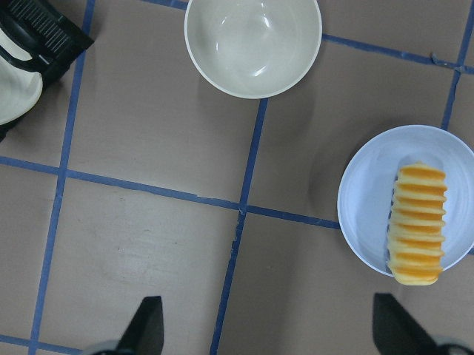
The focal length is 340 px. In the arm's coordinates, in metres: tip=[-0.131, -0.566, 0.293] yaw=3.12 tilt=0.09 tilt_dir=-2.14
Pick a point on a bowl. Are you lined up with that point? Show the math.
Bowl: at (252, 47)
Spot straight below the gripper: (239, 214)
Error right in the picture ~ 0.022 m
Error up in the picture ~ 0.215 m
Picture right, in the arm's axes = (cos(yaw), sin(yaw)) = (cos(3.12), sin(3.12)) = (-1.000, 0.022)
Picture up, in the arm's axes = (-sin(yaw), cos(yaw)) = (-0.022, -1.000)
Move = error right * picture right + error up * picture up = 0.022 * (-1.000, 0.022) + 0.215 * (-0.022, -1.000) = (-0.027, -0.215) m
Target = tip + move = (-0.131, -0.566) + (-0.027, -0.215) = (-0.158, -0.781) m
Length of the move = sqrt((-0.027)**2 + (-0.215)**2) = 0.217 m
Lined up (within 0.02 m)? 0.217 >= 0.02, so no
